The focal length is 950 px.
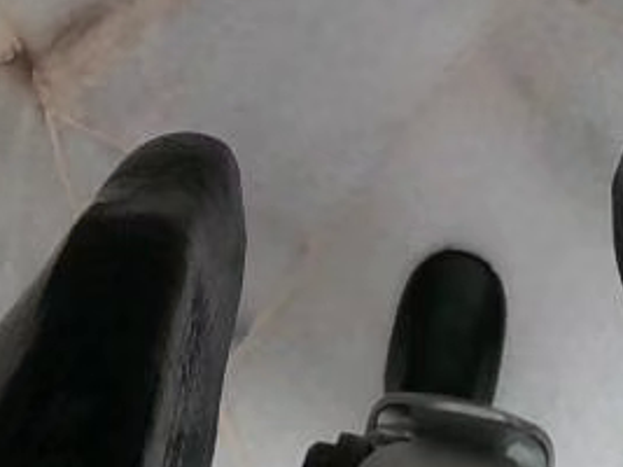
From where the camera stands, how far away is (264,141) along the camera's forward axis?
2.201 ft

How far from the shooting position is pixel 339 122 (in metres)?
0.661

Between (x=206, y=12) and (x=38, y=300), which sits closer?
(x=38, y=300)

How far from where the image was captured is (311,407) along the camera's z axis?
0.670 meters

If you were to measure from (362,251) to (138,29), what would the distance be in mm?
232

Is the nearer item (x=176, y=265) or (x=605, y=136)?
(x=176, y=265)

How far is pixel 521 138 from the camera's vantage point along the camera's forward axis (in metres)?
0.640

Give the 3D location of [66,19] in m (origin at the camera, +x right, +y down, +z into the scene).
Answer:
(-0.186, -0.161, 0.696)

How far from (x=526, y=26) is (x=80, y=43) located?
327mm

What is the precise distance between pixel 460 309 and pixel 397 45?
0.608 feet

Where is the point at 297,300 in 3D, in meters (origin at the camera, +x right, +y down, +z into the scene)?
(-0.009, 0.045, 0.669)

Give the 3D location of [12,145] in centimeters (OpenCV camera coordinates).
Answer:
(-22.6, -6.6, 70.6)

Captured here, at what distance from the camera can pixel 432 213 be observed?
0.651 metres

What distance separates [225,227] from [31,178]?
643 millimetres

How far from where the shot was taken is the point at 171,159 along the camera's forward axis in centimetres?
9.1

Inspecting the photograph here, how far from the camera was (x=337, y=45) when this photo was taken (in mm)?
660

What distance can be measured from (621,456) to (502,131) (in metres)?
0.223

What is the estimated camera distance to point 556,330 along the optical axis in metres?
0.639

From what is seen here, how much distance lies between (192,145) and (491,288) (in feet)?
1.846

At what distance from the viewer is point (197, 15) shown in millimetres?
677
